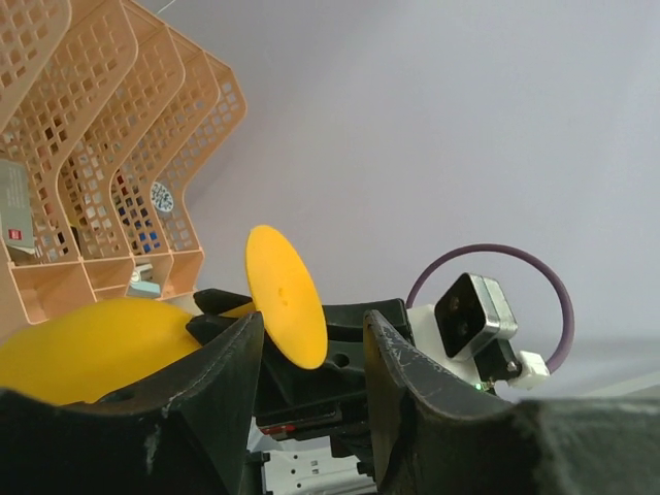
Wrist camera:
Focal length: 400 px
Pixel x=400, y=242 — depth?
approximately 75.4 cm
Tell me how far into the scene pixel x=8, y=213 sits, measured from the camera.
approximately 45.6 cm
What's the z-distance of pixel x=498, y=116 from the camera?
approximately 67.7 cm
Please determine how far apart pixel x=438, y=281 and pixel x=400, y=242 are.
approximately 10.1 cm
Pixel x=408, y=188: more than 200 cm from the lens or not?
no
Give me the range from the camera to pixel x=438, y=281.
approximately 75.3 cm
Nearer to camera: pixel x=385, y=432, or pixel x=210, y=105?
pixel x=385, y=432
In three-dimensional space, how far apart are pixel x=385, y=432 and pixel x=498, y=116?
approximately 70.2 cm
